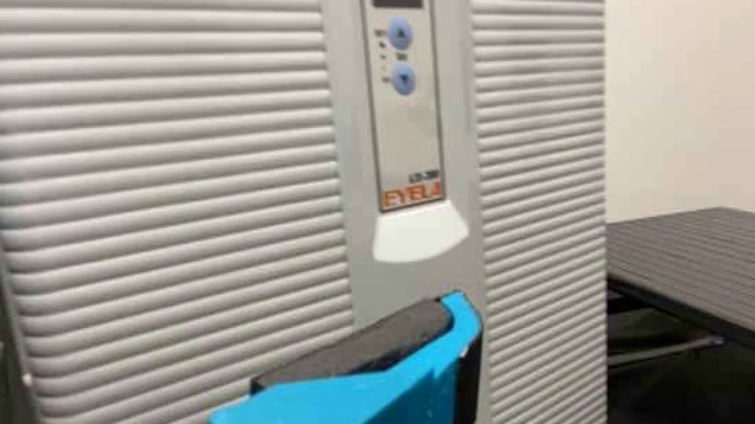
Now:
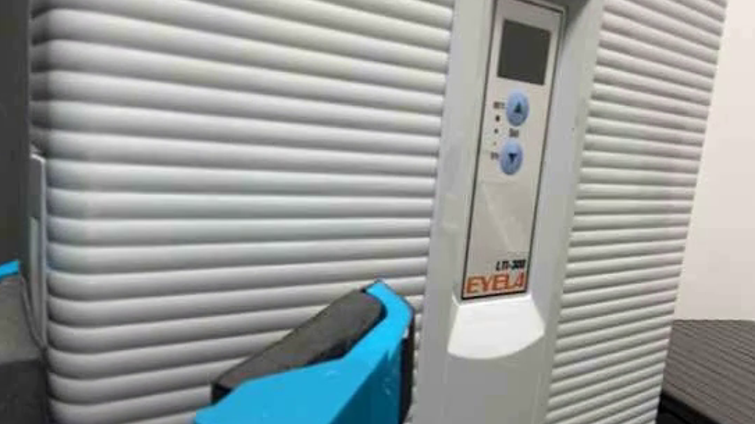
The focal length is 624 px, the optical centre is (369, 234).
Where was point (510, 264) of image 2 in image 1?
[424, 176]
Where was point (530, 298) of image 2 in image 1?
[449, 203]
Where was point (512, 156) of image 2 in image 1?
[404, 78]
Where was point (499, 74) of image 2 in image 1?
[375, 5]
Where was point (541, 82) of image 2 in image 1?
[419, 6]
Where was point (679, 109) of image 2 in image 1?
[568, 9]
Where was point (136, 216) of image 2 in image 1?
[58, 175]
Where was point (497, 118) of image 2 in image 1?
[381, 45]
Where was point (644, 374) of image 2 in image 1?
[584, 261]
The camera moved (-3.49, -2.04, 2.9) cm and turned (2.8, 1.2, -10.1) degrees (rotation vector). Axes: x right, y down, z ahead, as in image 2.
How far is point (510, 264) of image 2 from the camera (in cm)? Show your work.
In image 1: (424, 176)
Lens distortion: small
With the camera's turn undone = (424, 176) rotated by (-2.8, -1.2, 10.1) degrees = (417, 216)
Shift in x = 417 - 510 = -93 px
Pixels from centre = 417 - 369 = 48 px
Depth = (focal length * move right - pixels from centre * move ahead) / shift = (624 * (-3.49) - 48 * 2.9) / (-93) = (-2177.76 - 139.2) / (-93) = -2316.96 / (-93) = 24.9 cm
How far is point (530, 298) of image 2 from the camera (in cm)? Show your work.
In image 1: (449, 203)
Lens distortion: small
With the camera's turn undone = (449, 203) rotated by (-2.8, -1.2, 10.1) degrees = (437, 247)
Shift in x = 437 - 530 = -93 px
Pixels from centre = 437 - 369 = 68 px
Depth = (focal length * move right - pixels from centre * move ahead) / shift = (624 * (-3.49) - 68 * 2.9) / (-93) = (-2177.76 - 197.2) / (-93) = -2374.96 / (-93) = 25.5 cm
